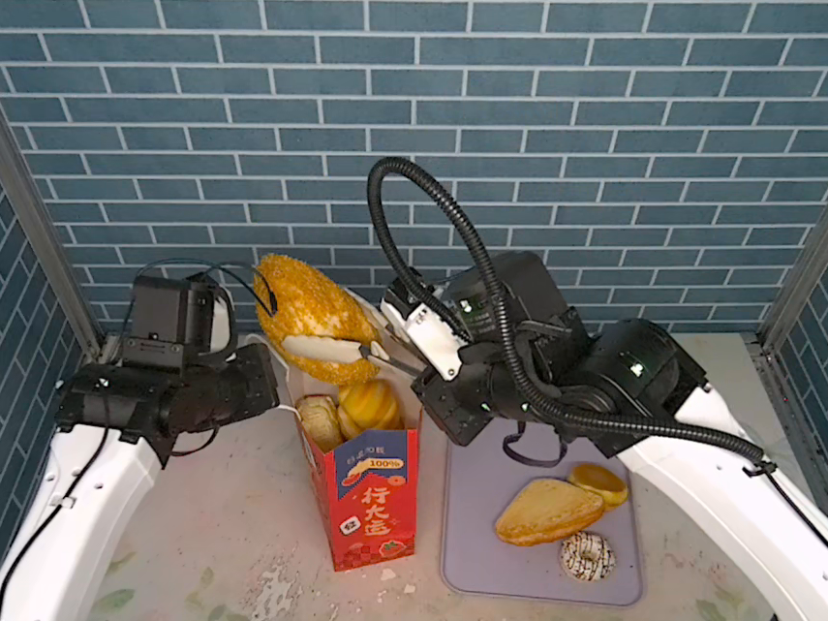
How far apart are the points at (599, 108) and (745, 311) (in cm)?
50.0
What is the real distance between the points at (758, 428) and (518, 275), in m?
0.819
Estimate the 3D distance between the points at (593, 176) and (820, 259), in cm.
41.7
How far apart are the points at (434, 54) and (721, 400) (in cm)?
64.6
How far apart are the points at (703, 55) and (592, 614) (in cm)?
73.3
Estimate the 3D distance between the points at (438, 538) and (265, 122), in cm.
62.1
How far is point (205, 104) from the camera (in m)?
0.962
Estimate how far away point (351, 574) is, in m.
0.953
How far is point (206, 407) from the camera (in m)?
0.626
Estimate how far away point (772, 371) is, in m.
1.272
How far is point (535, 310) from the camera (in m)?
0.483
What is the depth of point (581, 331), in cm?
51.0
